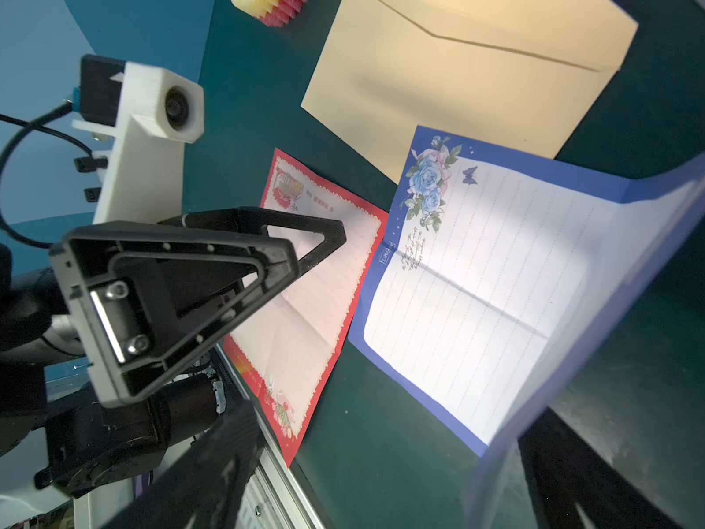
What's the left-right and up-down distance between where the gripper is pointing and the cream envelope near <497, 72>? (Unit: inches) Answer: right by 2.8 inches, then up by 3.8 inches
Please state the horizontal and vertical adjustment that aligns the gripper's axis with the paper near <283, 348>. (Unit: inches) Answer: left by 3.8 inches, then down by 5.1 inches
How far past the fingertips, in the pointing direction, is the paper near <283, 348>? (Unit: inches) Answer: 6.5 inches
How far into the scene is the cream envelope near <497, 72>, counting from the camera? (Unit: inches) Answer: 6.9 inches
